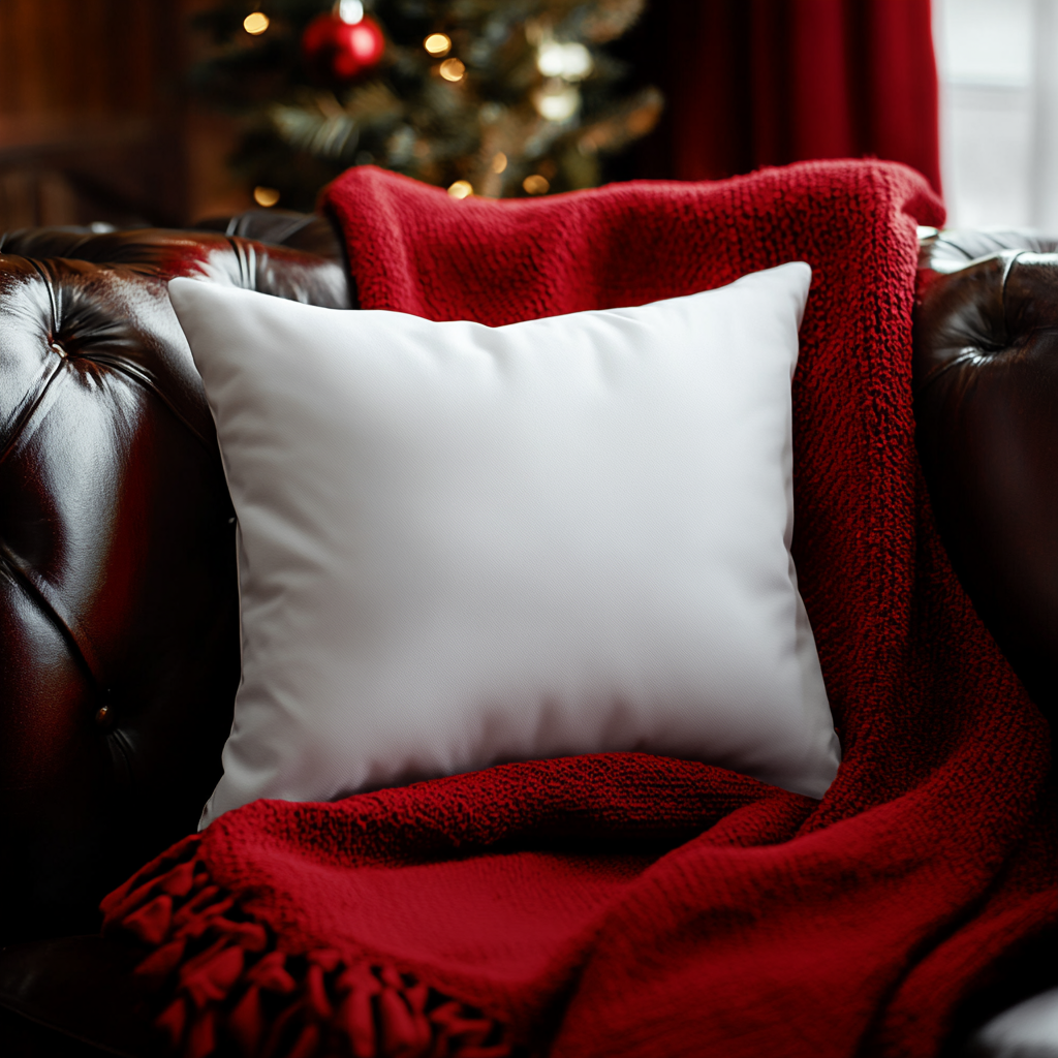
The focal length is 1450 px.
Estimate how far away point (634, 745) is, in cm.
106.4
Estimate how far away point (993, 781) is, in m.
1.05
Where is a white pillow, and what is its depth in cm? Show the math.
Location: (514, 537)
Edge pixels: (238, 522), (788, 554)
Apparent size = √((788 − 238)² + (554 − 522)²) = 551 px
Actual size ≈ 40.0 cm
Depth = focal length × actual size ÷ apparent size = 1450 × 40.0 ÷ 551 = 105.3 cm
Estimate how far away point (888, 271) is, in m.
1.18
